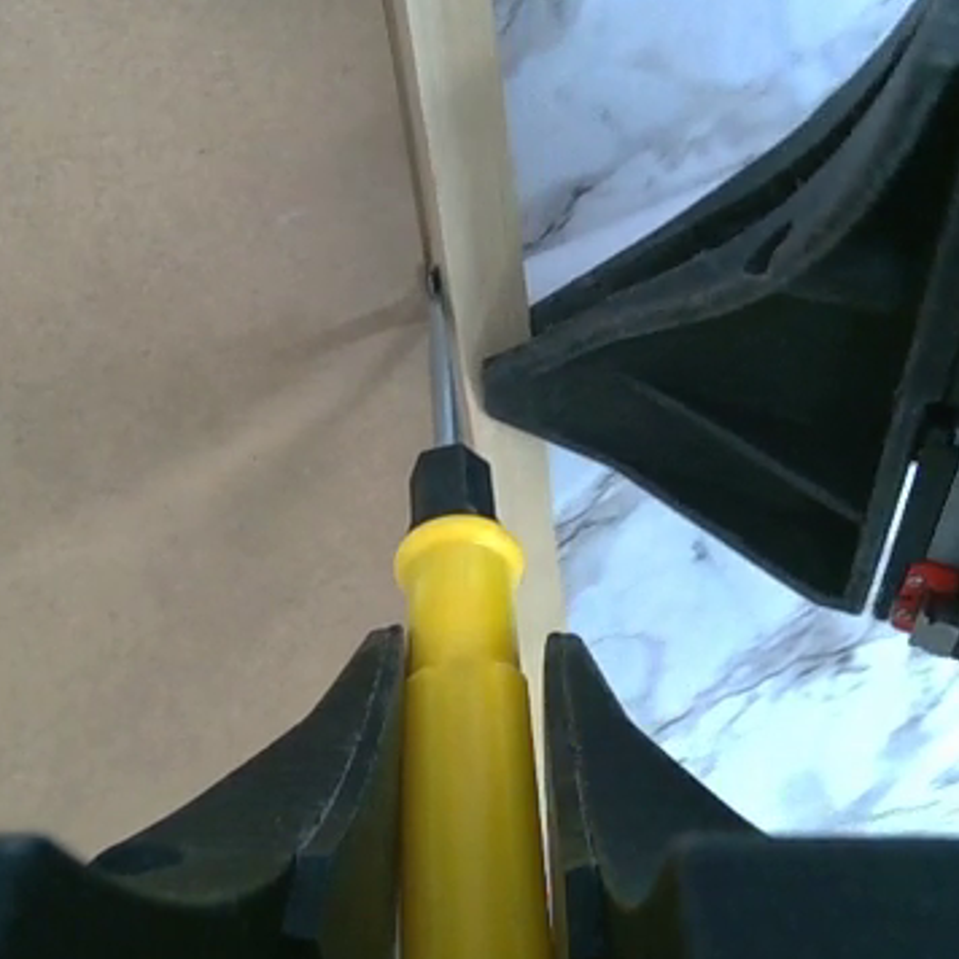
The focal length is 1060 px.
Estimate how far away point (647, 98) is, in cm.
24.1
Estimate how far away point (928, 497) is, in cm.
14.5
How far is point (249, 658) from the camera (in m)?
0.220
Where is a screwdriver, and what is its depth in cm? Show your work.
Location: (464, 777)
Edge pixels: (404, 717), (528, 716)
Span in the image = √((528 − 404)² + (717 − 716)²) = 124 px
Actual span ≈ 1.2 cm
Depth = focal length × actual span ÷ span in the image = 1060 × 1.2 ÷ 124 = 10.3 cm
